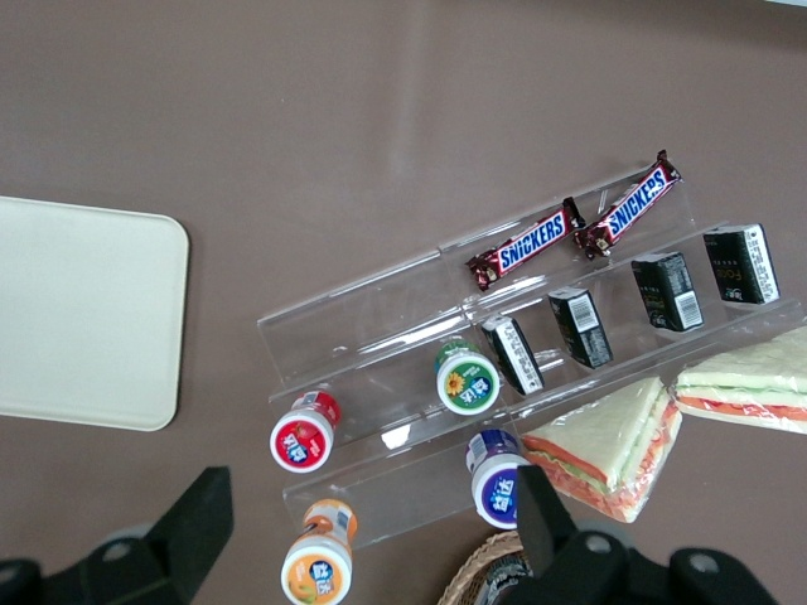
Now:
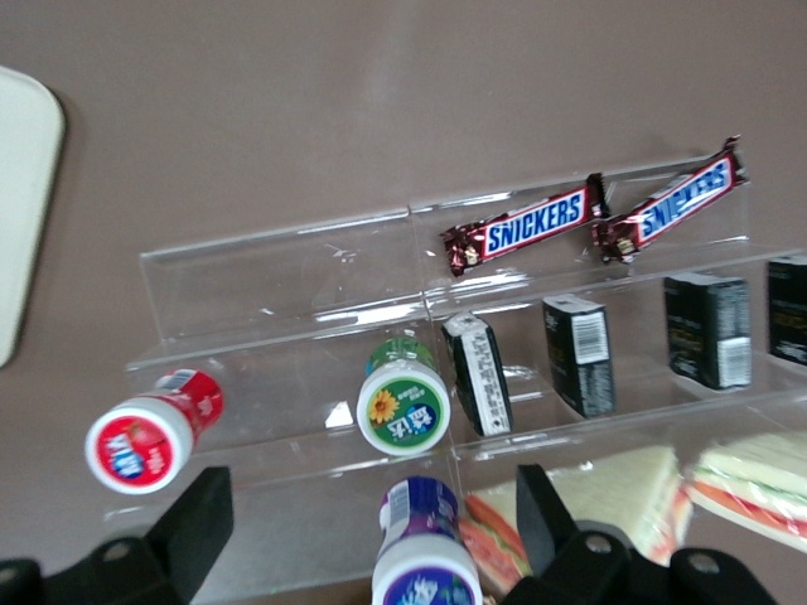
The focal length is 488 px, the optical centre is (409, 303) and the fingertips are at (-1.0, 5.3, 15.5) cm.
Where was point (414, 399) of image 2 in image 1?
[474, 374]
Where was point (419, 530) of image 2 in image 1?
[494, 453]
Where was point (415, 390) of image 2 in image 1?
[473, 368]
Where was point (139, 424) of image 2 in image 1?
[300, 425]
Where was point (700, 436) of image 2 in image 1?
[676, 365]
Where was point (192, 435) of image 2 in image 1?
[331, 429]
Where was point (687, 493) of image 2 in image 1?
[676, 406]
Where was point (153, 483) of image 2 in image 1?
[315, 463]
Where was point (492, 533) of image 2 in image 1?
[543, 453]
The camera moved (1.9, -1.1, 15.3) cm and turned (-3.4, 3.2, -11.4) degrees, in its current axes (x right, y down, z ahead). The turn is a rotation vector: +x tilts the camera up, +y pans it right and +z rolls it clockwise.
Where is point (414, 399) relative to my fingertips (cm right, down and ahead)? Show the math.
Match in image 1: (474, 374)
Lens distortion: small
Without the rotation = (474, 374) rotated by (3.4, -3.2, 11.4) degrees = (434, 353)
Disparity in y = 353 − 399 = -46 px
Pixels from centre = 353 − 303 = 50 px
Depth = (focal length × move down − pixels from centre × move ahead) / disparity = (488 × (-1.1) − 50 × 15.3) / (-46) = (-536.8 − 765) / (-46) = -1301.8 / (-46) = 28.3 cm
Right of the camera = (x − centre x) × depth / focal length = (414 − 409) × 28.3 / 488 = 0.3 cm
Down from the camera = (y − centre y) × depth / focal length = (399 − 303) × 28.3 / 488 = 5.6 cm
From the fingertips = (right, down, depth) − fingertips = (0.3, 5.6, 28.3) − (-1.0, 5.3, 15.5) = (1.3, 0.3, 12.8) cm
Between the fingers? no
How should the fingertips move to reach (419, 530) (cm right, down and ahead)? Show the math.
Match in image 1: (494, 453)
Lens distortion: small
Without the rotation = (494, 453) rotated by (3.4, -3.2, 11.4) degrees = (437, 432)
Disparity in y = 432 − 530 = -98 px
Pixels from centre = 432 − 303 = 129 px
Depth = (focal length × move down − pixels from centre × move ahead) / disparity = (488 × (-1.1) − 129 × 15.3) / (-98) = (-536.8 − 1973.7) / (-98) = -2510.5 / (-98) = 25.6 cm
Right of the camera = (x − centre x) × depth / focal length = (419 − 409) × 25.6 / 488 = 0.5 cm
Down from the camera = (y − centre y) × depth / focal length = (530 − 303) × 25.6 / 488 = 11.9 cm
From the fingertips = (right, down, depth) − fingertips = (0.5, 11.9, 25.6) − (-1.0, 5.3, 15.5) = (1.5, 6.6, 10.1) cm
Between the fingers? no
